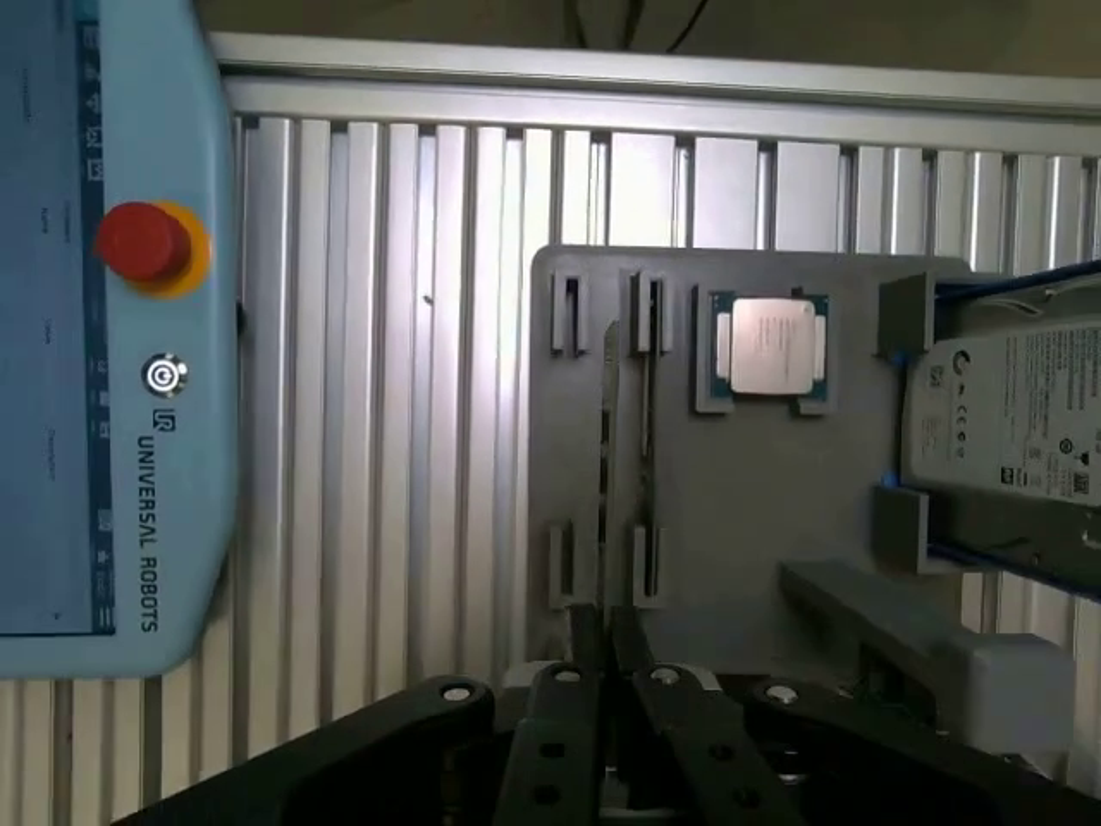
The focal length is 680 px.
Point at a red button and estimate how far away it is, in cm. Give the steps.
Position in the image: (143, 241)
Edges: (120, 274), (166, 213)
Span in the image = √((166 − 120)² + (274 − 213)²) = 76 px
Actual span ≈ 2.8 cm
Depth = focal length × actual span / span in the image = 680 × 2.8 / 76 = 25.1 cm
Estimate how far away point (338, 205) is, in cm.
31.5
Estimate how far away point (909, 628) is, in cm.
21.1
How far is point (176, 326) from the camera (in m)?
0.267
